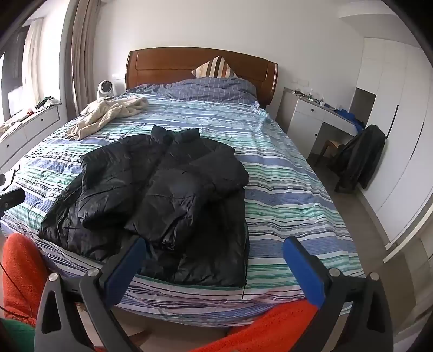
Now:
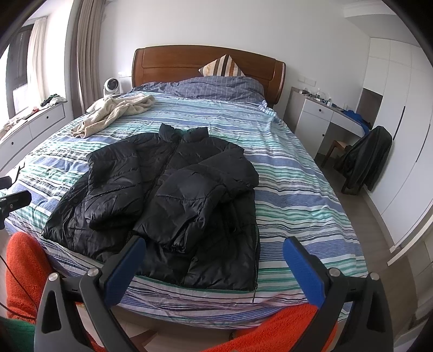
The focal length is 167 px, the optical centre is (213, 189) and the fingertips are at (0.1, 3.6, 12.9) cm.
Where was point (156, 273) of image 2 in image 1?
[147, 270]
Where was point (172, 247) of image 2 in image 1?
[162, 244]
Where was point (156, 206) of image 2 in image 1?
[147, 205]
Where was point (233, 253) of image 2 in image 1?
[222, 250]
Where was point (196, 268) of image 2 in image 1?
[186, 265]
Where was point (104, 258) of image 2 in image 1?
[97, 257]
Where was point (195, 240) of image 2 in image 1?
[184, 237]
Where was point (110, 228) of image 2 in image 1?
[102, 226]
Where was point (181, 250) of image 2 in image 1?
[171, 247]
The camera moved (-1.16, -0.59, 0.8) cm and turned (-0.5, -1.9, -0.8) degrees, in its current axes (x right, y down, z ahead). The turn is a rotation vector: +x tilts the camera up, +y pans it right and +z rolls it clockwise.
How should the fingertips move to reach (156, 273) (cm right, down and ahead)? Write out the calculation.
Match in image 1: (147, 270)
Lens distortion: too large to triangulate
Estimated depth ≈ 23.6 cm
Right of the camera ≈ -9.3 cm
Down from the camera ≈ 13.8 cm
From the fingertips = (right, down, depth) - fingertips = (-9.3, 13.8, 23.6) - (0.1, 3.6, 12.9) = (-9.4, 10.2, 10.7) cm
Between the fingers? no
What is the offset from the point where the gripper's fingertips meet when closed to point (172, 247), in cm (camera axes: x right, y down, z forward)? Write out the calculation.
Match in image 1: (162, 244)
Lens distortion: small
Corrected for the turn = (162, 244) rotated by (0.5, 1.9, 0.8) degrees = (167, 241)
Shift in y = 241 - 247 = -6 px, too small to triangulate
Estimated depth ≈ 25.8 cm
Right of the camera ≈ -6.9 cm
Down from the camera ≈ 9.7 cm
From the fingertips = (right, down, depth) - fingertips = (-6.9, 9.7, 25.8) - (0.1, 3.6, 12.9) = (-7.0, 6.1, 12.9) cm
Between the fingers? no
